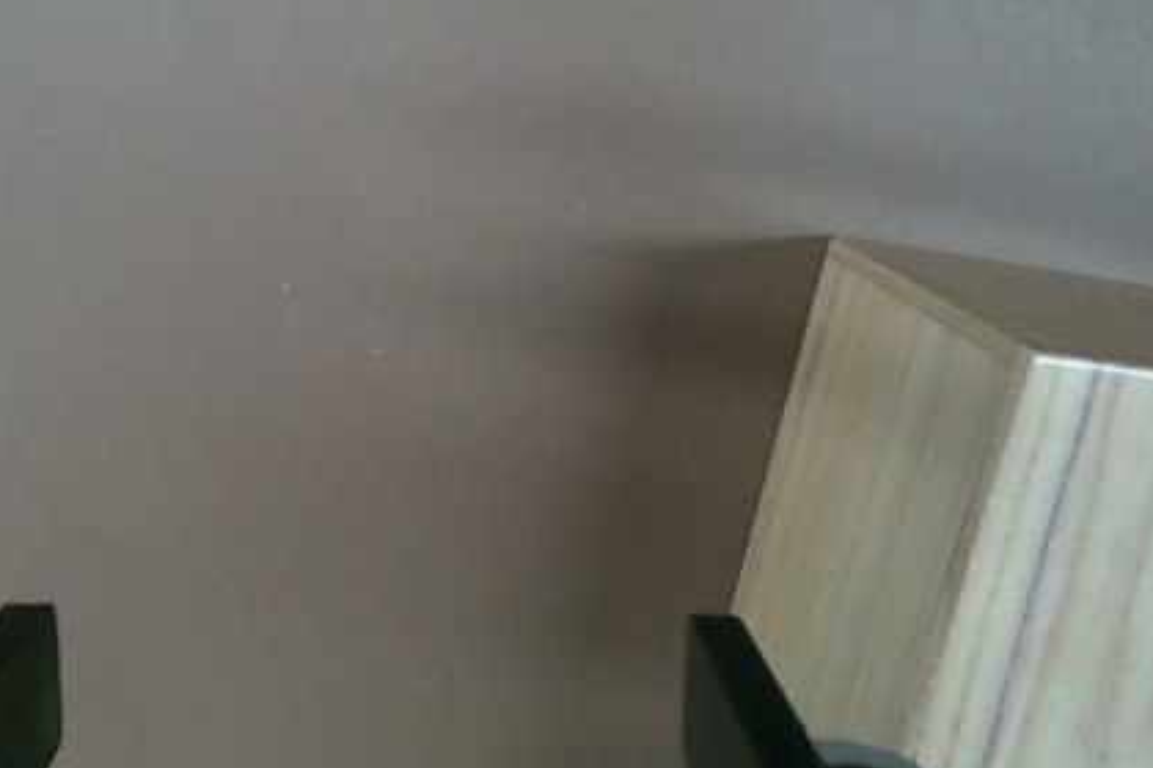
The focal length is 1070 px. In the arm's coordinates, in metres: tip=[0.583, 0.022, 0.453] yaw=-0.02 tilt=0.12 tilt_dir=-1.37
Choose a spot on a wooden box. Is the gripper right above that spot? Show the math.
Wooden box: pixel (1038, 540)
Where the gripper would land: (400, 215)
Error right in the picture ≈ 0.265 m
Error up in the picture ≈ -0.110 m
Picture right, in the arm's axes = (cos(yaw), sin(yaw)) = (cos(-0.02), sin(-0.02)) = (1.000, -0.020)
Picture up, in the arm's axes = (-sin(yaw), cos(yaw)) = (0.020, 1.000)
Move = error right × picture right + error up × picture up = 0.265 × (1.000, -0.020) + (-0.110) × (0.020, 1.000) = (0.263, -0.115) m
Target = tip + move = (0.583, 0.022) + (0.263, -0.115) = (0.846, -0.093) m
Length of the move = √(0.263² + (-0.115)²) = 0.287 m
Lined up (within 0.02 m)? 0.287 ≥ 0.02, so no
